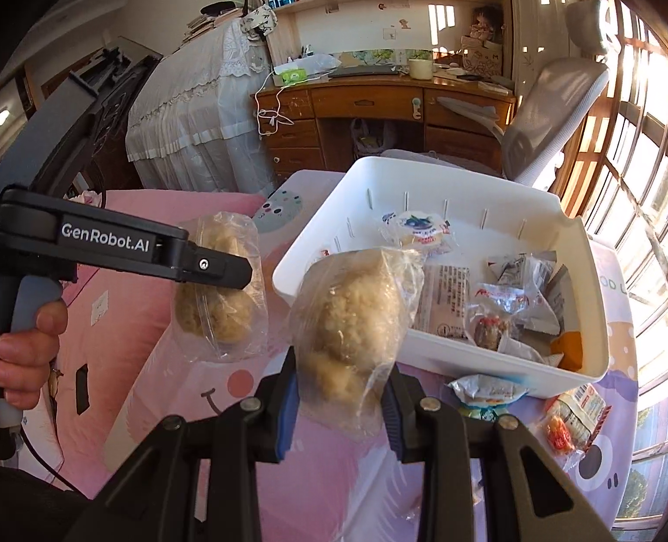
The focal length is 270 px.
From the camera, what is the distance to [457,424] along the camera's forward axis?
0.06 meters

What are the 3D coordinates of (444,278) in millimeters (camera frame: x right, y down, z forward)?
(111, 7, 252)

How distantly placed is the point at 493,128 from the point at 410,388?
3.234ft

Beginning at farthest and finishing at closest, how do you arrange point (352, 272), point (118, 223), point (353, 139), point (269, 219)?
point (353, 139), point (269, 219), point (352, 272), point (118, 223)

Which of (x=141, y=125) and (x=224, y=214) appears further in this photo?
(x=141, y=125)

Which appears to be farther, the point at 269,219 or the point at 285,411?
the point at 269,219

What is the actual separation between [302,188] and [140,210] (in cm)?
90.2

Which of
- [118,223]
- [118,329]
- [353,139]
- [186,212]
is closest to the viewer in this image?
[118,223]

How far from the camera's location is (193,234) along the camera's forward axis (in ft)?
0.55

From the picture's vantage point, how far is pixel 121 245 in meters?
0.07

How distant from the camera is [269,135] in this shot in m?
1.25

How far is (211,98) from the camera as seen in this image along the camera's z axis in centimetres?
110.5

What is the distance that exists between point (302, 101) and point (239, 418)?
1.26 metres

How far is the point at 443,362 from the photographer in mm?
201

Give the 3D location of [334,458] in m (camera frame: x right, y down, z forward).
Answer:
(0.000, 0.173, 0.203)

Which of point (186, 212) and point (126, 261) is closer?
point (126, 261)

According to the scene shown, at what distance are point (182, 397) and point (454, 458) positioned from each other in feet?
1.06

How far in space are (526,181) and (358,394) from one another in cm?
55.0

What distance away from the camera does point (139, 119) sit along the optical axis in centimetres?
145.9

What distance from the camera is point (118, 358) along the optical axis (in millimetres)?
466

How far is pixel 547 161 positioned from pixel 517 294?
1.154 ft

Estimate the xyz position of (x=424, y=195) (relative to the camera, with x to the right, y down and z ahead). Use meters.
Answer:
(0.129, -0.109, 0.359)

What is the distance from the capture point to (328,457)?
0.20 m
